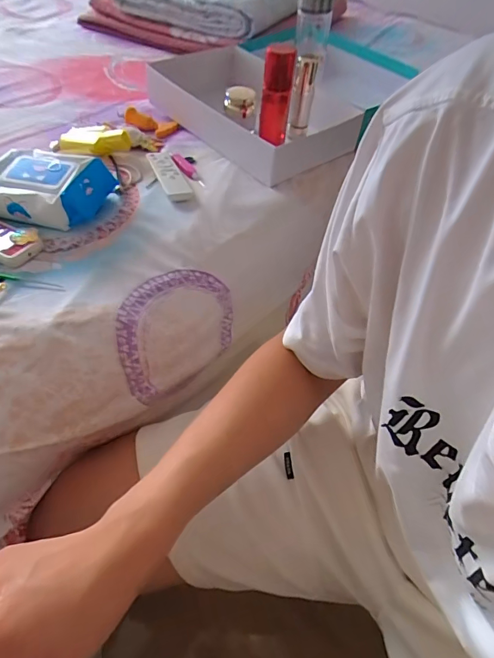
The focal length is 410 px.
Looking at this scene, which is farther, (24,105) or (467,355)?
(24,105)

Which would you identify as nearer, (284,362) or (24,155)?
(284,362)

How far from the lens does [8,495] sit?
1.348 ft

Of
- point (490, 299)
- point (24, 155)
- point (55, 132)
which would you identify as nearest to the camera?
point (490, 299)

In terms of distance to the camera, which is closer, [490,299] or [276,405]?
[490,299]

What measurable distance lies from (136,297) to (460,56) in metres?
0.392

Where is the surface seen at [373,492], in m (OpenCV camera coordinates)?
(0.136, 0.177, 0.446)

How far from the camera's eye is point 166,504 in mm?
303

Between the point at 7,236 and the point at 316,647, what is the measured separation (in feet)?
3.096

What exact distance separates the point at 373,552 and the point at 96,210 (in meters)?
0.539

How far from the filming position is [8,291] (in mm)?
482

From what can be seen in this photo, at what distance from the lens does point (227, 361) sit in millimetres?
686

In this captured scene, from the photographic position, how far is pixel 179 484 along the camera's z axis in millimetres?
315

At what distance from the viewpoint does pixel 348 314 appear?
340 mm

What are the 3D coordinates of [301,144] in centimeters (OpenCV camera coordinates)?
(8.9, -30.2, 67.8)

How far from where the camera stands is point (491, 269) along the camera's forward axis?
228mm

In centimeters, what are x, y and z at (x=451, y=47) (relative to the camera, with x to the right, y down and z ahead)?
(68.8, -94.5, 138.8)

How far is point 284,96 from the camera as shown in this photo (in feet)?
2.094

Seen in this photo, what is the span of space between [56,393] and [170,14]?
113.8 cm

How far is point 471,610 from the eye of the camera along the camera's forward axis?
1.010 feet

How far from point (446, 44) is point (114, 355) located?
5.088ft

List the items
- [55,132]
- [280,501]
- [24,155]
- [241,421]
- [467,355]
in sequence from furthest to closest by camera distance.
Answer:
[55,132]
[24,155]
[280,501]
[241,421]
[467,355]

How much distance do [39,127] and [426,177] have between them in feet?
2.630
